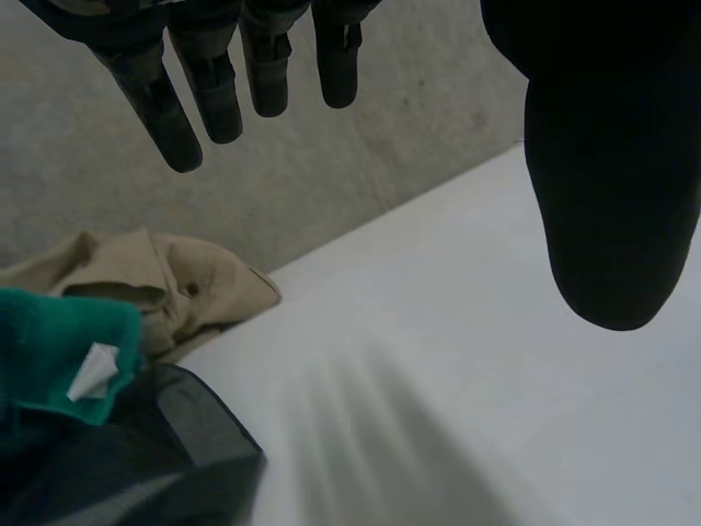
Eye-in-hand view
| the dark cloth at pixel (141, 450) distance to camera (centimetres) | 23 |
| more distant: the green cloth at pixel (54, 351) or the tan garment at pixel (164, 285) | tan garment |
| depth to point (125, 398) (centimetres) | 35 |
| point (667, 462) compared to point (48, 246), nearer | point (667, 462) |
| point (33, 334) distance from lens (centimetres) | 32 |
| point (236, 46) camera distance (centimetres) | 62 |
